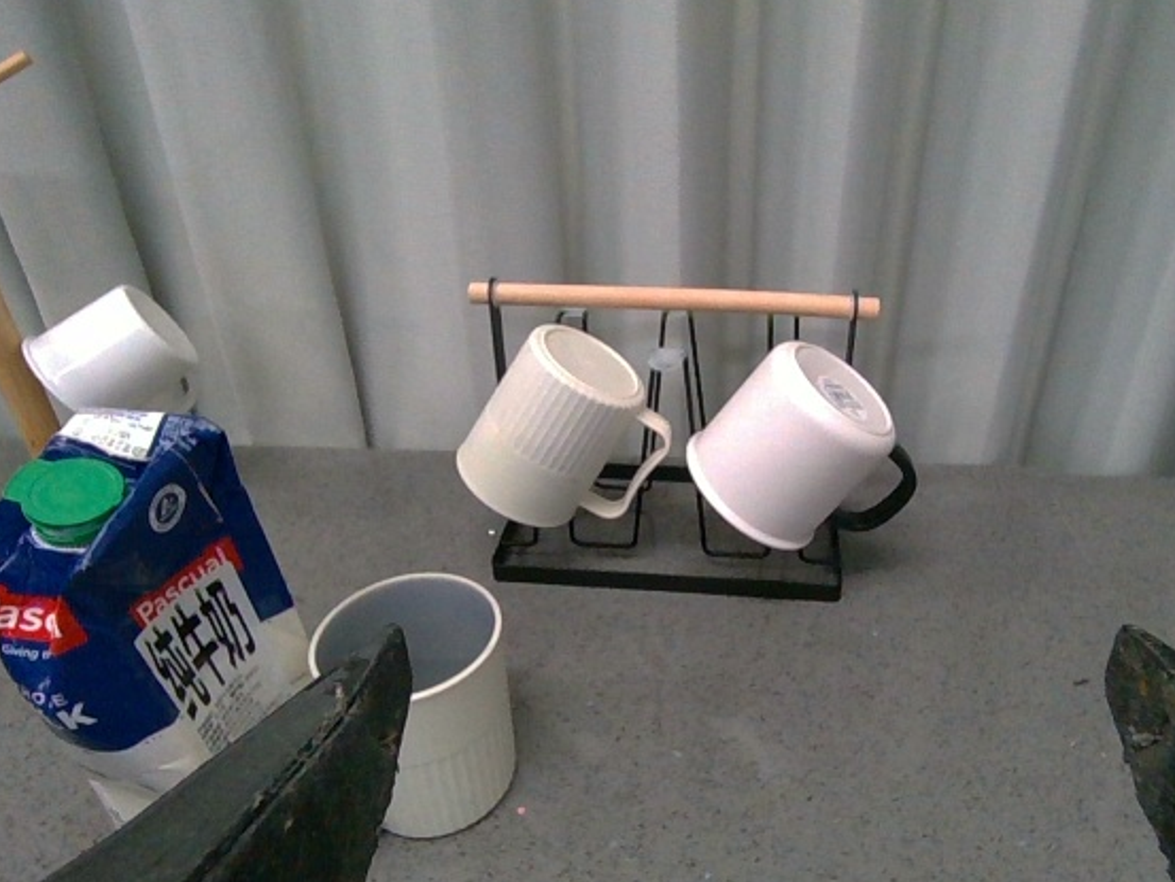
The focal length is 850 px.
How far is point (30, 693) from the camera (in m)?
0.256
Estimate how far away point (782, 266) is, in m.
0.648
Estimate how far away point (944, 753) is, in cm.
43.5
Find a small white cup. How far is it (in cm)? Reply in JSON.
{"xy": [455, 755], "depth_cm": 36.9}
